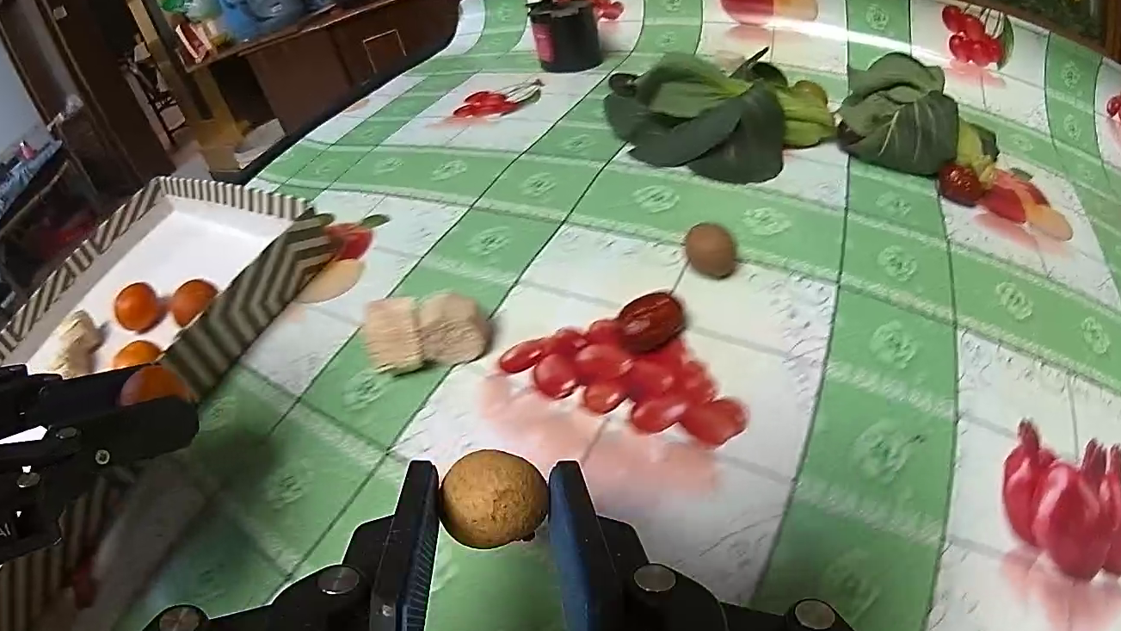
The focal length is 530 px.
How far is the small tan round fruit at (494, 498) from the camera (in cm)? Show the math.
Actual span ≈ 2.1 cm
Endpoints: (494, 449), (494, 547)
Span in the image = 547 − 449 = 98 px
Depth = focal length × actual span / span in the image = 530 × 2.1 / 98 = 11.4 cm
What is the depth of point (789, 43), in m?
0.34
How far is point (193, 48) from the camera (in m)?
1.53
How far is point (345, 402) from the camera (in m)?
0.21
